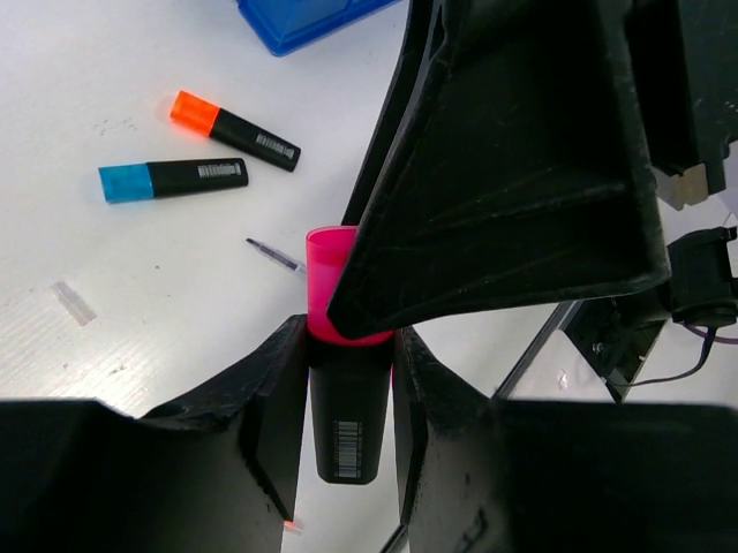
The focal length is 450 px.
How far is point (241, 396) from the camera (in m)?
0.08
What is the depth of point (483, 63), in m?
0.08
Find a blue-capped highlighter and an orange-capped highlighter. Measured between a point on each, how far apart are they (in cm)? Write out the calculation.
Blue-capped highlighter: pixel (173, 177), depth ~ 33.7 cm
Orange-capped highlighter: pixel (234, 129), depth ~ 36.6 cm
Difference in the image plane ~ 5.9 cm
Depth difference = 36.6 - 33.7 = 2.9 cm
Straight-line distance = sqrt(difference in the image plane**2 + depth difference**2) = sqrt(5.9**2 + 2.9**2) = 6.6 cm
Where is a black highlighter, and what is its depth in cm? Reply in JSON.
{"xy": [349, 429], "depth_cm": 15.7}
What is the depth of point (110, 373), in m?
0.31
